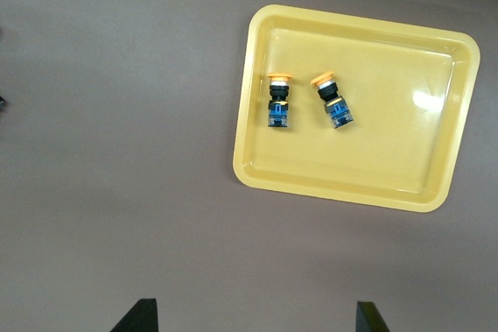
In reality, the yellow tray is 33.1cm wide.
The distance between the camera and the yellow tray comes out to 51.1cm.
